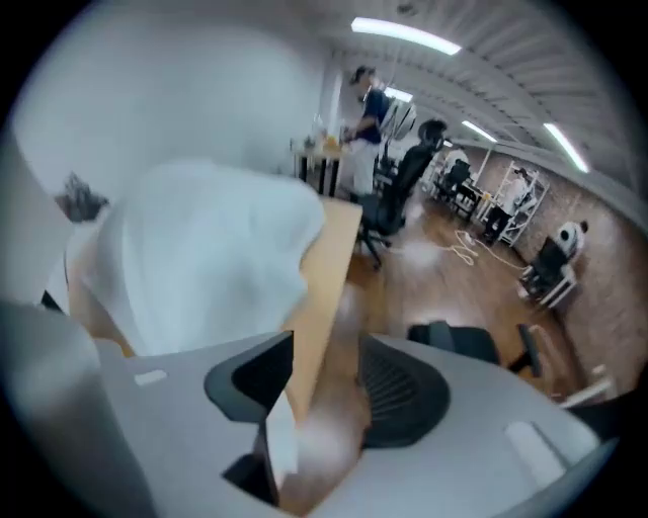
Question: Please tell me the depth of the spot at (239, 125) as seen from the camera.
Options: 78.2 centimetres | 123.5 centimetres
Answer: 123.5 centimetres

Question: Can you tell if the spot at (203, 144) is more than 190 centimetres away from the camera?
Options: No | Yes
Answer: No

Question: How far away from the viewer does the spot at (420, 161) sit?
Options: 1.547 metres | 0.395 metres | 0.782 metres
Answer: 0.782 metres

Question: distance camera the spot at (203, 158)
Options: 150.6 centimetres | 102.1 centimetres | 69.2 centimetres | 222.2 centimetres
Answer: 102.1 centimetres

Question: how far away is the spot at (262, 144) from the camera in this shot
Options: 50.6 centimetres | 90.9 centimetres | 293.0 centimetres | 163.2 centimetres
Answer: 163.2 centimetres

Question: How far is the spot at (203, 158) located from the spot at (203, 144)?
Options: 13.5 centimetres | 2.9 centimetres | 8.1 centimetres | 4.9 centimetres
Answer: 13.5 centimetres

